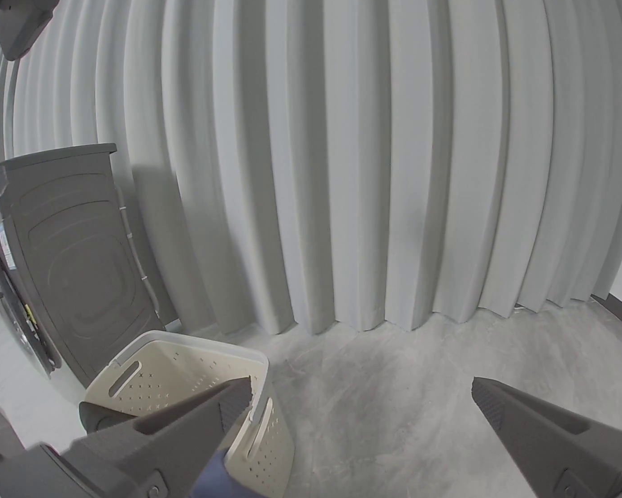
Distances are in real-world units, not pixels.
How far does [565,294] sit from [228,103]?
5.375 feet

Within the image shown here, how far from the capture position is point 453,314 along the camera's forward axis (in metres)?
0.850

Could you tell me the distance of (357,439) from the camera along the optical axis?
0.506m

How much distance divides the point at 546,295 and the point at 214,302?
146.9 cm

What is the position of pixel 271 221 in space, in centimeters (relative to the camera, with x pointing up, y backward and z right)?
(9.7, -83.0, -14.1)

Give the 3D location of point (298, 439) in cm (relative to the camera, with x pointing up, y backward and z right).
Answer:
(-51.9, -53.1, -5.6)

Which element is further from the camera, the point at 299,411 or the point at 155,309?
the point at 155,309

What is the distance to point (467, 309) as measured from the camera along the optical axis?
80.5cm

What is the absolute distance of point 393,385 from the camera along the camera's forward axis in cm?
65.0

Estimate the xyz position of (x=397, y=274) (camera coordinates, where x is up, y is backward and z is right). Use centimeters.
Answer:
(-9.3, -82.1, 31.9)

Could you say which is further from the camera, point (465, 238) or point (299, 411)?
point (465, 238)

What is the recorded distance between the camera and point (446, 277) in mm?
826

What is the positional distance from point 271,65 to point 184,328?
1.108 metres

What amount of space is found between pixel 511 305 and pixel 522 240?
11.91 inches

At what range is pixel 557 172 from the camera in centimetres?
56.2

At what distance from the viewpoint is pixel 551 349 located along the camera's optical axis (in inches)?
22.41

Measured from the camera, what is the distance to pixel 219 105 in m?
0.713

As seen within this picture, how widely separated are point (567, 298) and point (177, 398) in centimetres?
165.1

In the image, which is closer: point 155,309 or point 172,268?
point 155,309

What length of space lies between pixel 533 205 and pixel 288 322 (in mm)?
1088

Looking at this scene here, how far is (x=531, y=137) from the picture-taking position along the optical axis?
0.543 m
